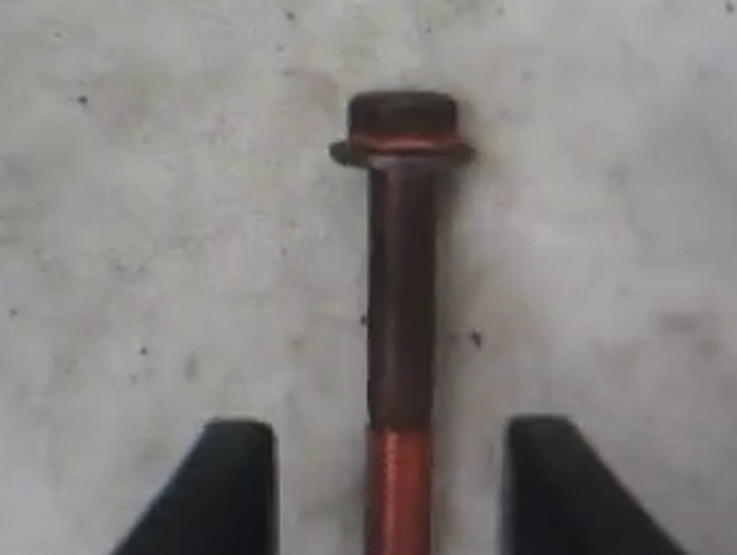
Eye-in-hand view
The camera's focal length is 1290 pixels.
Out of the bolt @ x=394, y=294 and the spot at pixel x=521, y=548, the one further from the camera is the bolt @ x=394, y=294.
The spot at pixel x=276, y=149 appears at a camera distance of 190 millimetres.
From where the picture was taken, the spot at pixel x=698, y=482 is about 189 millimetres away.
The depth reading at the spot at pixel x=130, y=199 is 194 millimetres.
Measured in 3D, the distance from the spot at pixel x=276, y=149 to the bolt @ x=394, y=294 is 29 millimetres.
